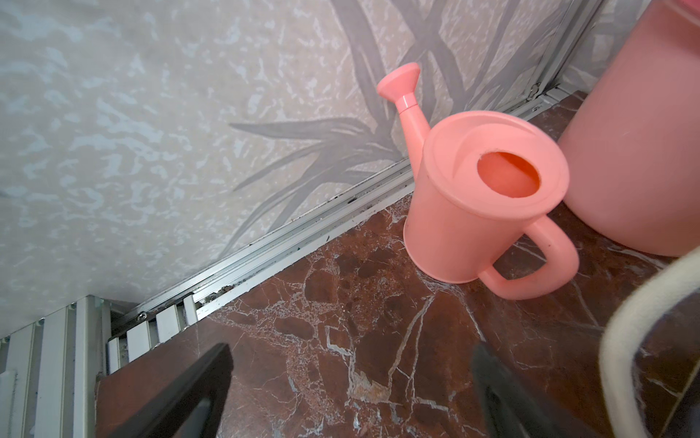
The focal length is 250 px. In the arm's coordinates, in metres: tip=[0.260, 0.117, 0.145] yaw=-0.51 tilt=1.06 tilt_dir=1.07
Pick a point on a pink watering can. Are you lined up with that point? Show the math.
Pink watering can: pixel (489, 168)
Going straight down, the gripper lands at: (352, 375)
Gap right in the picture: about 0.106 m
Gap up in the picture: about 0.119 m
Picture right, in the arm's axes = (cos(yaw), sin(yaw)) = (cos(-0.51), sin(-0.51)) = (0.873, -0.488)
Picture up, in the arm's axes = (-sin(yaw), cos(yaw)) = (0.488, 0.873)
Move = gap right * picture right + gap up * picture up = 0.106 * (0.873, -0.488) + 0.119 * (0.488, 0.873) = (0.151, 0.052) m
Target = tip + move = (0.260, 0.117) + (0.151, 0.052) = (0.411, 0.169) m
Distance to move = sqrt(0.151^2 + 0.052^2) = 0.160 m
Lined up (within 0.02 m)? 0.160 >= 0.02, so no
